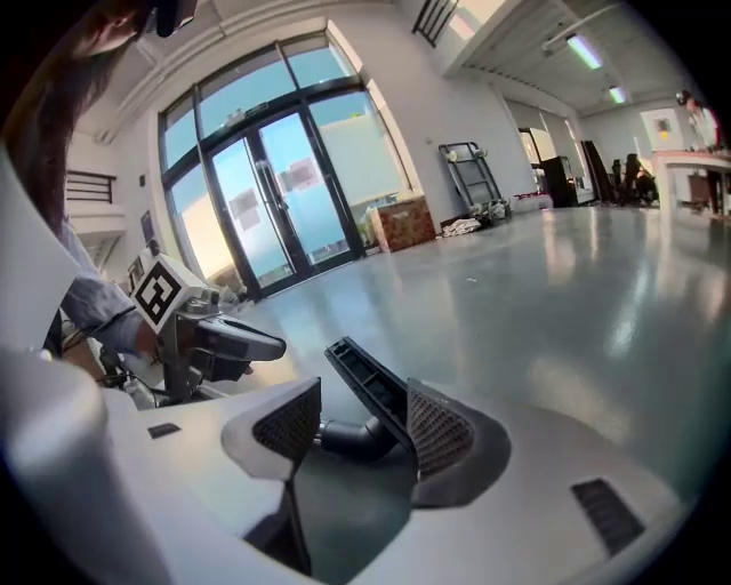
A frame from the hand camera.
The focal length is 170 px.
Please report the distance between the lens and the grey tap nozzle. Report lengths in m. Grey tap nozzle not visible.
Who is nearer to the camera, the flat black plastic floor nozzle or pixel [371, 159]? flat black plastic floor nozzle
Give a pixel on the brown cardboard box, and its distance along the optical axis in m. [401, 222], 1.763 metres
